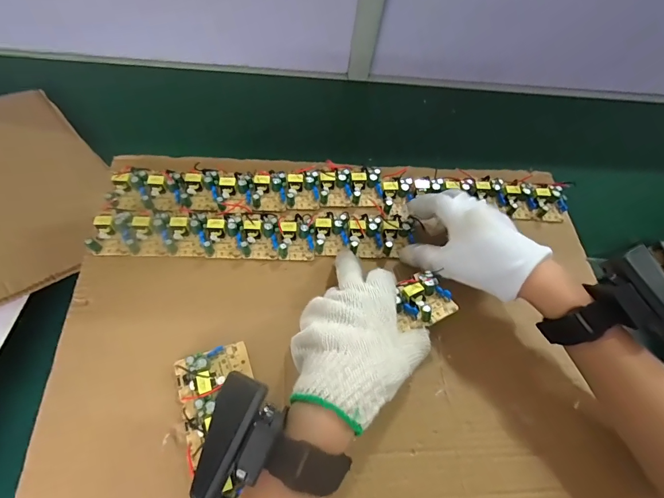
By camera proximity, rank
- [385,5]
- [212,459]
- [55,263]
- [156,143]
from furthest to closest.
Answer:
[156,143]
[385,5]
[55,263]
[212,459]

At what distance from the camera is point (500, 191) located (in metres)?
0.439

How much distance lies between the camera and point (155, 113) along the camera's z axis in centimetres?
81.5

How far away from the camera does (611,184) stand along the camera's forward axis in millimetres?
715

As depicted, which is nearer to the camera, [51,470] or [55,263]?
[51,470]

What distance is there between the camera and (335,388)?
24.9 centimetres

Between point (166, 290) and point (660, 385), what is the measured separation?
39.7 cm

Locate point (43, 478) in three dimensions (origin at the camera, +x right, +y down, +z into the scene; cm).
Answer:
(-20.9, 16.6, 28.2)

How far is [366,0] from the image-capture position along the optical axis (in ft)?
2.189

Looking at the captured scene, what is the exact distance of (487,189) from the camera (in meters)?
0.439

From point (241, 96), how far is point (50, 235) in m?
0.482

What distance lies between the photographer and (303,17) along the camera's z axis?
2.638ft

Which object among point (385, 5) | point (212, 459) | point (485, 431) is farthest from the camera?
point (385, 5)

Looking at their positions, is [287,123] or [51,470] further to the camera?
[287,123]

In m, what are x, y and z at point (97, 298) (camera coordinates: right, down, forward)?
(-0.210, 0.044, 0.348)

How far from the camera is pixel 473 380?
346mm

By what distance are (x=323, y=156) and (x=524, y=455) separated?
2.313 feet

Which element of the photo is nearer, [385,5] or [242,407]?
[242,407]

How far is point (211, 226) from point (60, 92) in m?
0.635

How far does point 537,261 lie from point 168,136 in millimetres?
773

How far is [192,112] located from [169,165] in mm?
485

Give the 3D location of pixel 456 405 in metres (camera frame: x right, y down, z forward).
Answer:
(0.106, 0.134, 0.333)

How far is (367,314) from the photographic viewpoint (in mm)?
286
